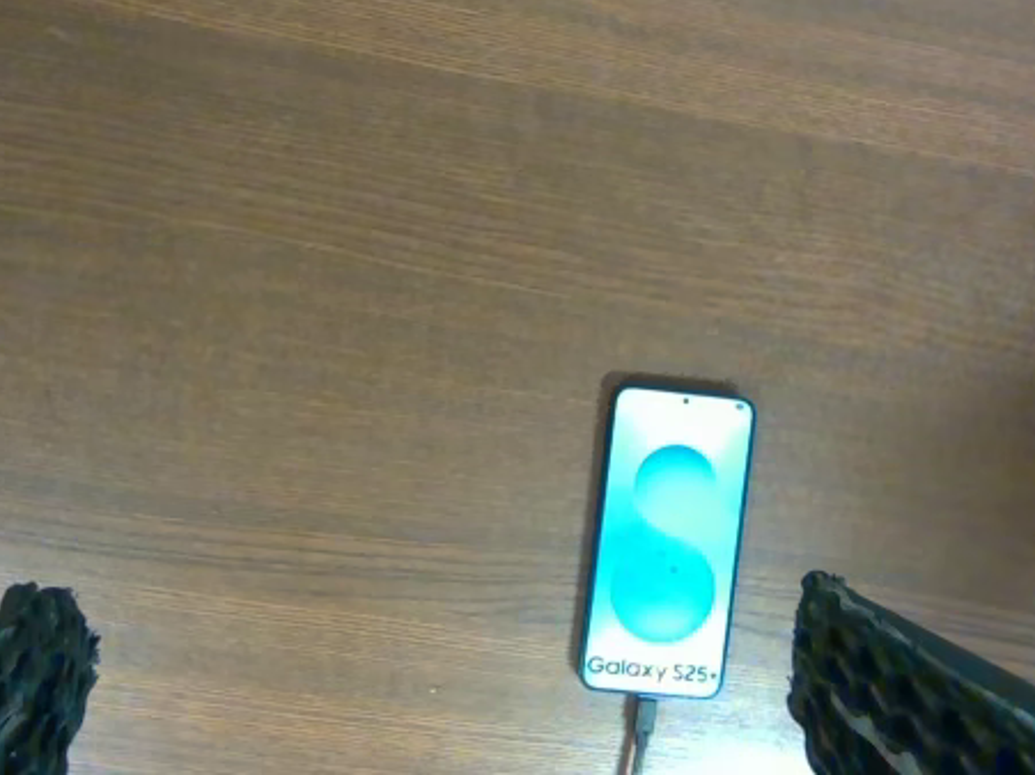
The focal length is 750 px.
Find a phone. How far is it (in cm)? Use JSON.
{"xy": [678, 434], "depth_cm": 38.1}
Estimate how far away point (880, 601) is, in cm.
40.0
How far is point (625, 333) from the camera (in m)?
0.39
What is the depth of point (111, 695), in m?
0.37
